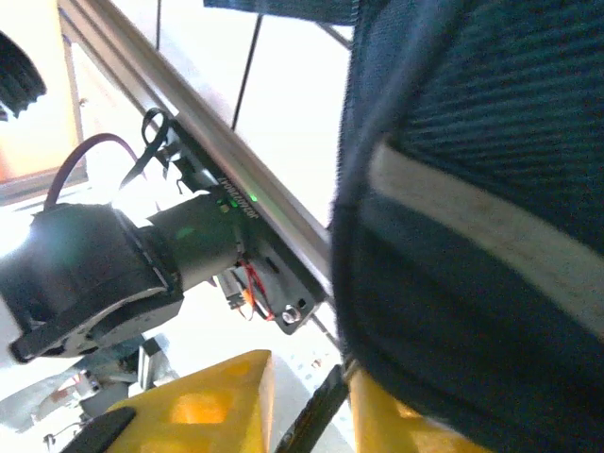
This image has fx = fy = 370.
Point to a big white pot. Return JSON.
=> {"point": null}
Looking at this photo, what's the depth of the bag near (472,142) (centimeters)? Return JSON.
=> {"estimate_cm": 8.2}
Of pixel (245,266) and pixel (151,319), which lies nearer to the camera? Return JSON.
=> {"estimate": "pixel (151,319)"}
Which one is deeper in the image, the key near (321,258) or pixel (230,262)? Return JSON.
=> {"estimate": null}
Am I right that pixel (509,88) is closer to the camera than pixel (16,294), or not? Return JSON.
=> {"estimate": true}
